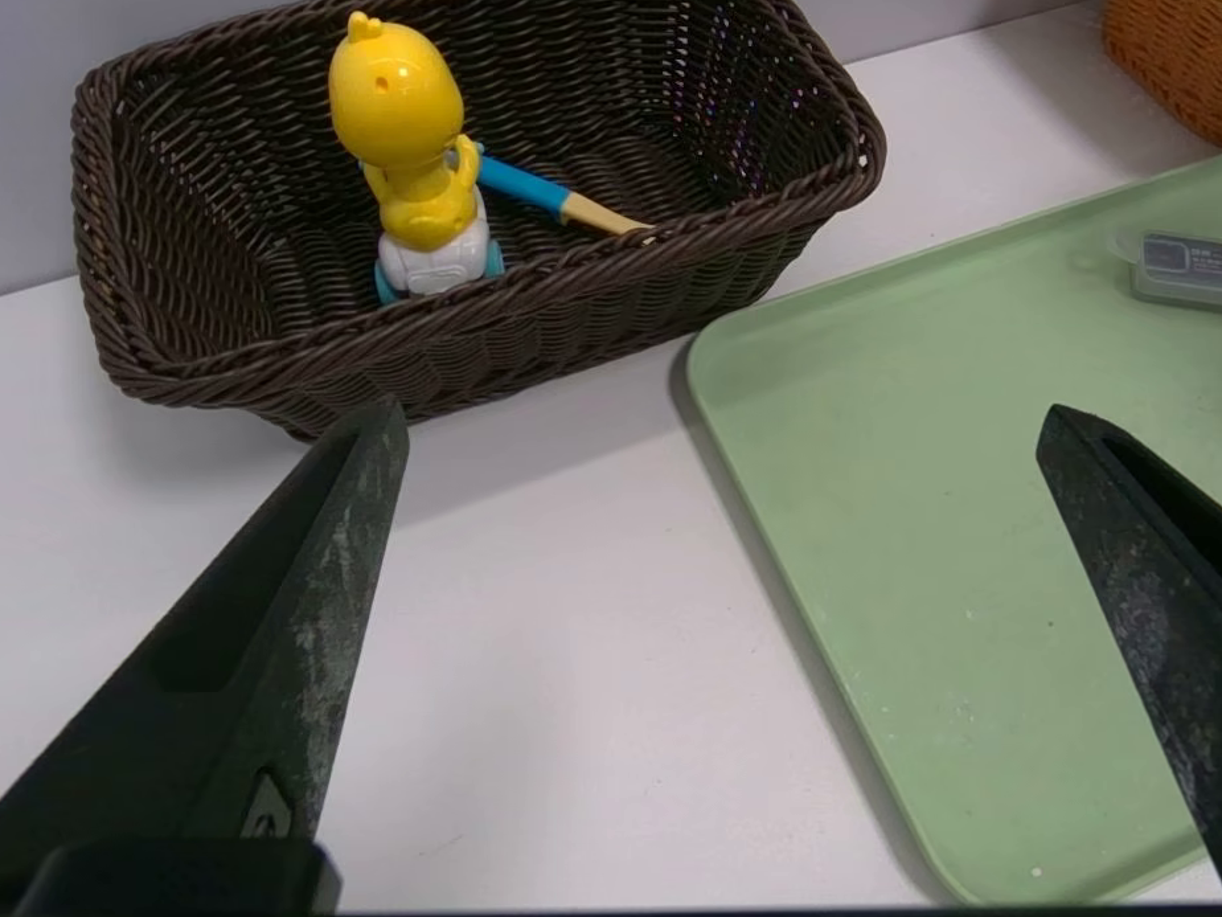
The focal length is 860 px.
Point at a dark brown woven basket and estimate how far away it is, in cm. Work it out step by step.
Position in the image: (478, 356)
Edge pixels: (77, 270), (868, 104)
Apparent size = sqrt((868 - 77)^2 + (270 - 104)^2) = 808 px
True size: about 30.4 cm
Distance from the camera = focal length * true size / apparent size = 860 * 30.4 / 808 = 32.4 cm
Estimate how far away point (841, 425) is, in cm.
37.5
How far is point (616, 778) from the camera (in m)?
0.302
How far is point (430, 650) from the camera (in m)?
0.330
